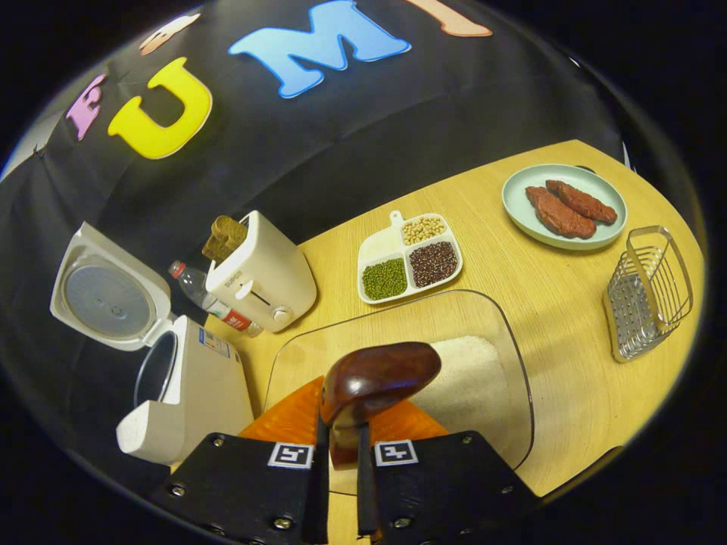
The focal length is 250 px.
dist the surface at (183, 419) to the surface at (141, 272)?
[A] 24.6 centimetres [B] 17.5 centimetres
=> A
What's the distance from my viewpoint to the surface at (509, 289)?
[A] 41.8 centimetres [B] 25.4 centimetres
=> B
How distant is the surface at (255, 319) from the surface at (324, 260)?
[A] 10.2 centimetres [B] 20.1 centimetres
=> B
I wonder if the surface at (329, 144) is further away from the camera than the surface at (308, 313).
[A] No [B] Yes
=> B
